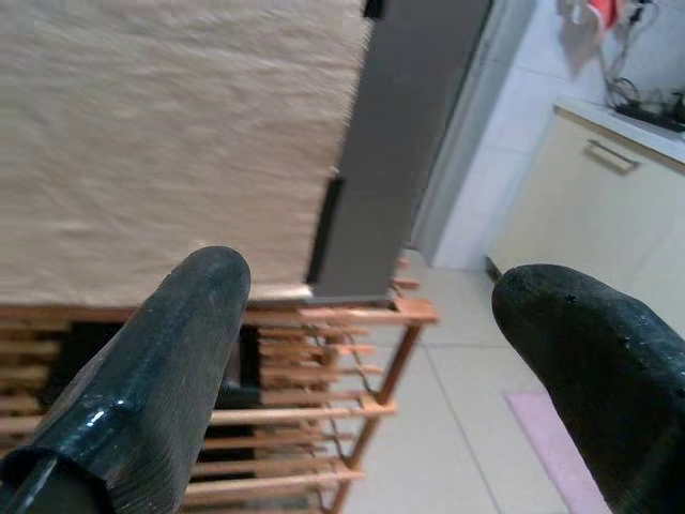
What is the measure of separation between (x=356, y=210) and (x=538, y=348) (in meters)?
0.324

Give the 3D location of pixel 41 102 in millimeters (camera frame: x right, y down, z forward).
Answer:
(-213, -105, 306)

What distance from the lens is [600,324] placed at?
7.0 centimetres

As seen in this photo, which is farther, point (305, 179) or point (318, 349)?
point (318, 349)

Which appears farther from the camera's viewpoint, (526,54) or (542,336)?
(526,54)

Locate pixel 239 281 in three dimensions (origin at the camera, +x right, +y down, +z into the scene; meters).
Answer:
(-0.021, 0.007, 0.090)

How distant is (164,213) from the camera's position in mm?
366

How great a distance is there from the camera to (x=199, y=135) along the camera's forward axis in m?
0.336

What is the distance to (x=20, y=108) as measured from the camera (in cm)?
30.6

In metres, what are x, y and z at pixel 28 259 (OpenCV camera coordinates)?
(-0.268, 0.009, 0.368)

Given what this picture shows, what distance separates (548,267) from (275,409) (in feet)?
1.796

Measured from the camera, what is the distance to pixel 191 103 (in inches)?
12.67

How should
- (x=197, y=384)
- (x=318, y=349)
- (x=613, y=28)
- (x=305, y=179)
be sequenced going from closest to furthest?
(x=197, y=384)
(x=305, y=179)
(x=318, y=349)
(x=613, y=28)

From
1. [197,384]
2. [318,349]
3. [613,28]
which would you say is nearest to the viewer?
[197,384]

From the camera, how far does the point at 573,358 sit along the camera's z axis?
0.249 feet

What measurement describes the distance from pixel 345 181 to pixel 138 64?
0.181m

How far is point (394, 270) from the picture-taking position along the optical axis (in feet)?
1.505

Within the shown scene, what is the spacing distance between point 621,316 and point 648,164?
1.258 metres

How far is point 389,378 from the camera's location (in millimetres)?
577

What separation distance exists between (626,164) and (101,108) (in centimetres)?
124.4

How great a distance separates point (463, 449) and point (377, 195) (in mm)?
861

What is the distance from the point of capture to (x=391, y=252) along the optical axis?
1.456 ft

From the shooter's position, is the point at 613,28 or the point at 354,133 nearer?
the point at 354,133
